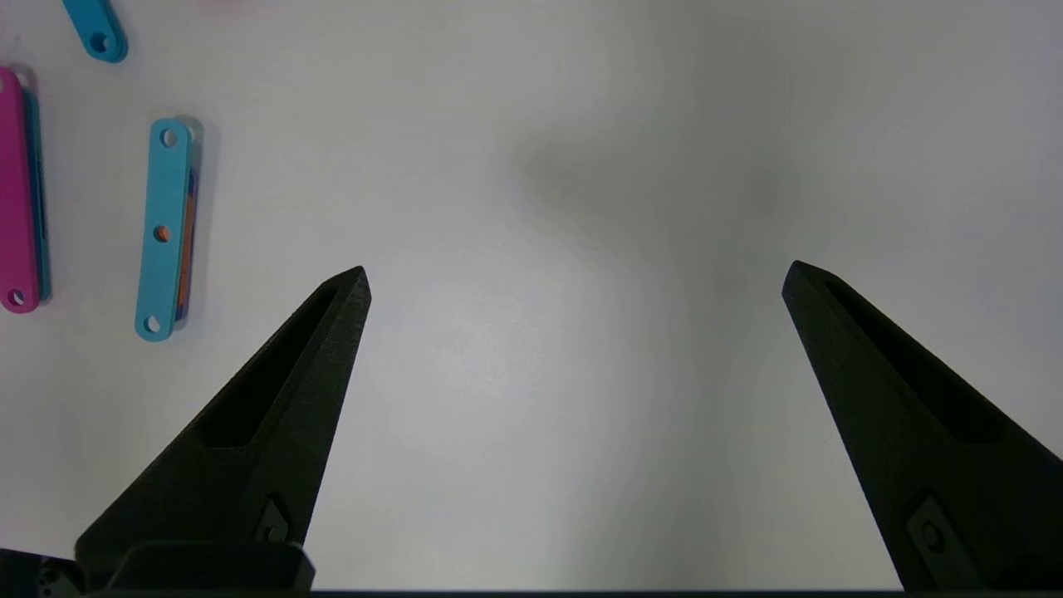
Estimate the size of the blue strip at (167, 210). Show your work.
Real span ≈ 11.8 cm
Edges: (158, 340), (175, 119)
Span in pixels = √((175 − 158)² + (340 − 119)²) = 222 px
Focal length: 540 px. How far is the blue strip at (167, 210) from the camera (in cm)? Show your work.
Depth = focal length × real span / span in pixels = 540 × 11.8 / 222 = 28.7 cm
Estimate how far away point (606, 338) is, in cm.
29.4
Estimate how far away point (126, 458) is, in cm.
32.0
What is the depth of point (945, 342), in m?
0.29
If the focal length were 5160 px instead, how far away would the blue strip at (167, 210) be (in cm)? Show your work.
Depth = focal length × real span / span in pixels = 5160 × 11.8 / 222 = 274.3 cm
